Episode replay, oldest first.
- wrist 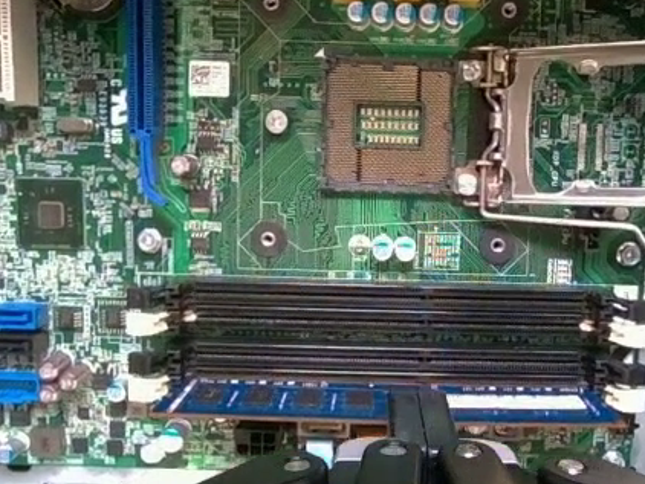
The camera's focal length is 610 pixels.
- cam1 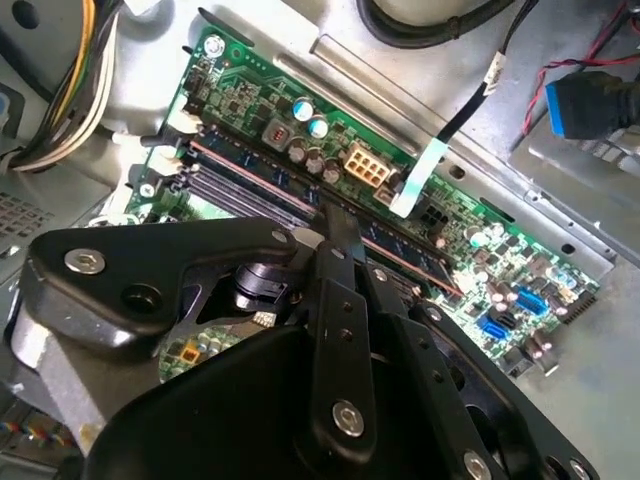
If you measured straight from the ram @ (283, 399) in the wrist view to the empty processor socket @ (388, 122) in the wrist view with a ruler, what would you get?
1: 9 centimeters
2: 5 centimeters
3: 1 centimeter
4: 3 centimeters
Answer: 1
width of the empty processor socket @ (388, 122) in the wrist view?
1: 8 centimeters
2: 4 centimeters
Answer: 2
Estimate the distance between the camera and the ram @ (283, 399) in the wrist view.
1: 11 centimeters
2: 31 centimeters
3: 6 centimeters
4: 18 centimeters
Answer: 4
